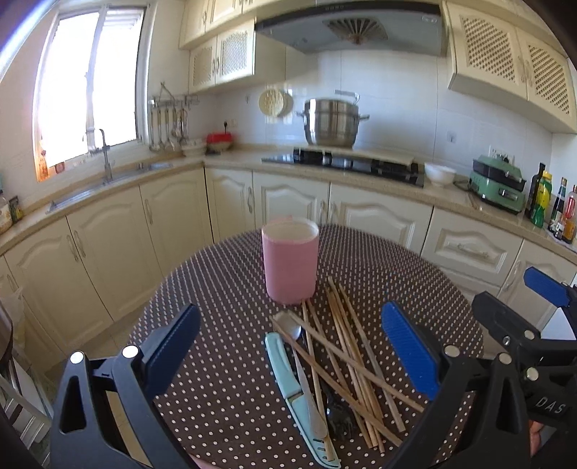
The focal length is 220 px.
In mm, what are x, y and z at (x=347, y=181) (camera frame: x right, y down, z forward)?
(211, -223, 785)

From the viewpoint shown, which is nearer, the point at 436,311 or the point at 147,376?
the point at 147,376

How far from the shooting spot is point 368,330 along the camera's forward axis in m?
0.278

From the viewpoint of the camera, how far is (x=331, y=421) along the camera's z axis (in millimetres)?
167

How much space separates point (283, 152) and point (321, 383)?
1.374m

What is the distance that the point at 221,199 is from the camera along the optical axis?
124.0 cm

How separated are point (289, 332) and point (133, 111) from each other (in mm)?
1873

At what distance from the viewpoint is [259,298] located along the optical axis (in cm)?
34.0

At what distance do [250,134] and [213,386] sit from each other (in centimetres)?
178.8

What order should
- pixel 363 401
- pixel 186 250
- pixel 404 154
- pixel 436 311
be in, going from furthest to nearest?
pixel 186 250
pixel 404 154
pixel 436 311
pixel 363 401

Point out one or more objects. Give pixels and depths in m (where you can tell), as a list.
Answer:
- spoon (290, 327): 0.280 m
- dotted brown cloth (224, 296): 0.336 m
- green appliance (498, 188)
- white bowl (439, 173): 0.712 m
- pale blue handle (289, 375): 0.215 m
- black fork (339, 415): 0.173 m

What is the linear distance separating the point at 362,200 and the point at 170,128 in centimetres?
155.7

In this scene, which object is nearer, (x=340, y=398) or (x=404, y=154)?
(x=340, y=398)

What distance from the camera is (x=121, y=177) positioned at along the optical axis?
1002 mm

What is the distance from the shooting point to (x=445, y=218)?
624 mm

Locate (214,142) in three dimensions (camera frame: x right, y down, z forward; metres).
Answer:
(-0.610, -0.797, 1.588)

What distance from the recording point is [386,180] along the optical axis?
2.463ft

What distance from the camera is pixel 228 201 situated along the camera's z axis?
47.81 inches
